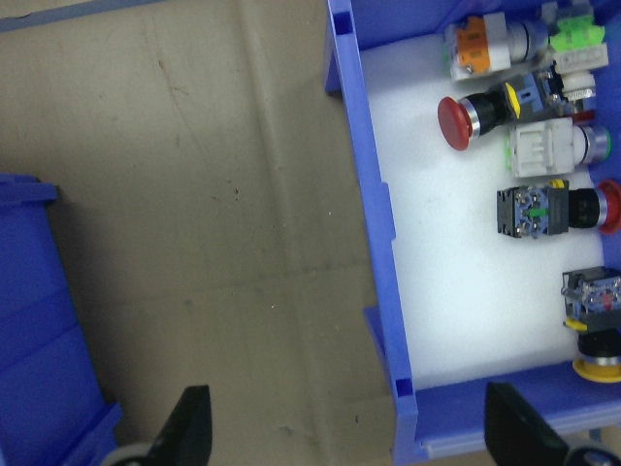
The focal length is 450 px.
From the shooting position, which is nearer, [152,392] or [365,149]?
[365,149]

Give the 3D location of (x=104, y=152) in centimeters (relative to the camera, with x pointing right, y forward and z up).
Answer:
(-16.9, 36.1, 6.4)

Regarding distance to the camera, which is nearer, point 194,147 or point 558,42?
point 558,42

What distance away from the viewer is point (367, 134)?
0.750 ft

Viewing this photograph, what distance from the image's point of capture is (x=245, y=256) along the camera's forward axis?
37.1 centimetres

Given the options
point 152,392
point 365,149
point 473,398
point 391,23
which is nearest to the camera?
point 365,149

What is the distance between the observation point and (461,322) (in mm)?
363

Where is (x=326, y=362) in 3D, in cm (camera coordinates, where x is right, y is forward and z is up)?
(1.0, 38.1, -11.1)

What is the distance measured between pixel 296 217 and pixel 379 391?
16.5 cm

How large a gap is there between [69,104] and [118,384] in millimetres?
236

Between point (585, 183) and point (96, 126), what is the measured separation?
380 millimetres

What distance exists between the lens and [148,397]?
38.5cm

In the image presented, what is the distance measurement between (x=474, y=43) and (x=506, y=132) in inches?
2.80

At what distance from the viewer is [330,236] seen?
36.9cm

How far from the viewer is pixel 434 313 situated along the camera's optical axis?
362mm

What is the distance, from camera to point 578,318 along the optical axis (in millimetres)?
333

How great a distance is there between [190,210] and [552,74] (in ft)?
0.93

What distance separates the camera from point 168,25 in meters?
0.35

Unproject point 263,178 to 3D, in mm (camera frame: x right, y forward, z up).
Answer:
(-41, 364, 44)

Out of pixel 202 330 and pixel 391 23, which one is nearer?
pixel 391 23

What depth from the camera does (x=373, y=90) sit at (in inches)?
13.19

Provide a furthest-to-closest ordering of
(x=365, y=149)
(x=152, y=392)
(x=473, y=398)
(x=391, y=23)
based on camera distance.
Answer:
(x=152, y=392) → (x=473, y=398) → (x=391, y=23) → (x=365, y=149)

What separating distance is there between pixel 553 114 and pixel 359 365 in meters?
0.24
